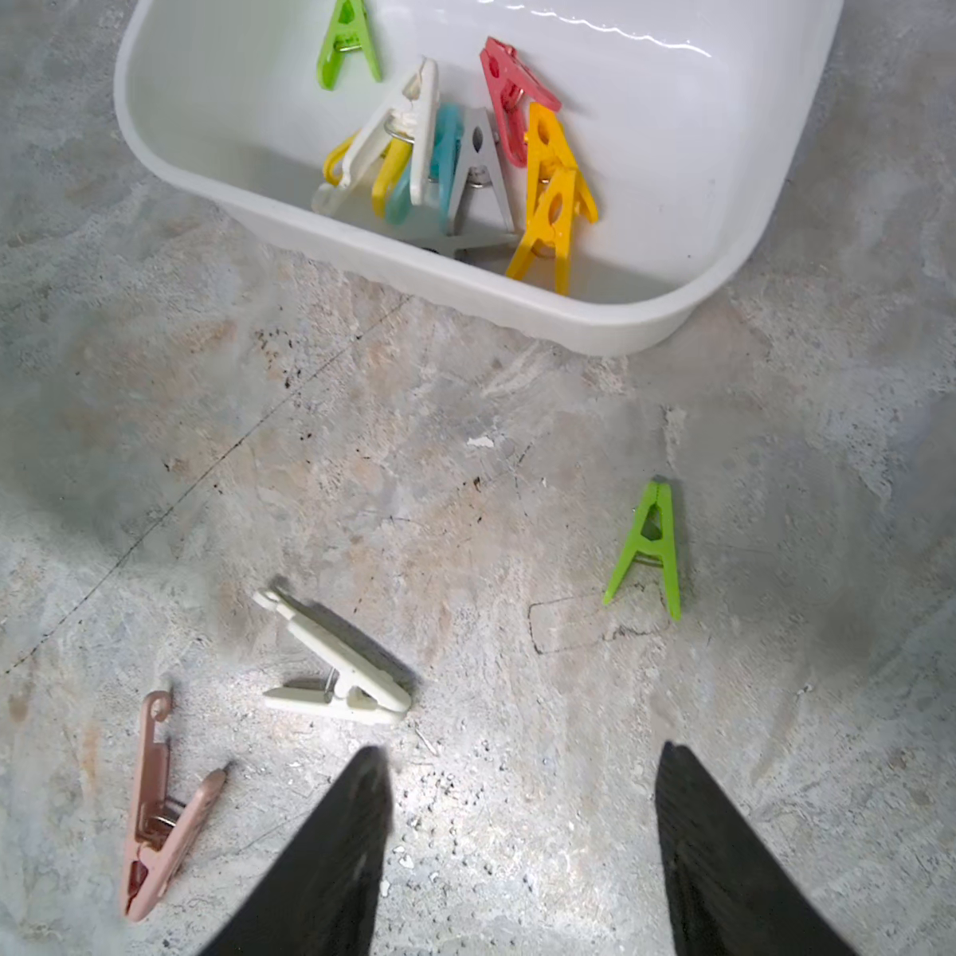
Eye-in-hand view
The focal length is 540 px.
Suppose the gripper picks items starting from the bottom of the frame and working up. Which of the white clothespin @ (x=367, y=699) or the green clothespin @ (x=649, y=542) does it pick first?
the white clothespin
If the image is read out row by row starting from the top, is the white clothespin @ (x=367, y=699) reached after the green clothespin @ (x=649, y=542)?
yes
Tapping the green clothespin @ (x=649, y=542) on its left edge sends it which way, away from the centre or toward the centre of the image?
away from the centre
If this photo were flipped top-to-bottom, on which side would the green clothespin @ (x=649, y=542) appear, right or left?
right
